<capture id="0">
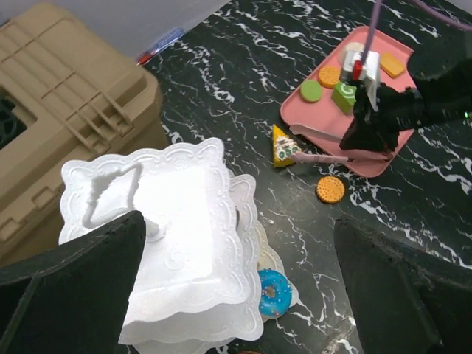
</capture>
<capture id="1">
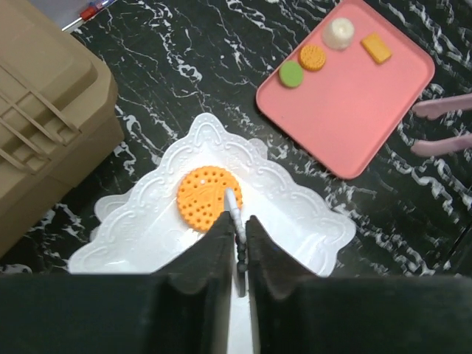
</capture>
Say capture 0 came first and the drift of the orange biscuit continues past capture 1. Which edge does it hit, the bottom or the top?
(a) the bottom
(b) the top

b

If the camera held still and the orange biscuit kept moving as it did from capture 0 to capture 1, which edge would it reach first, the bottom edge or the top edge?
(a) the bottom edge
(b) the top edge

b

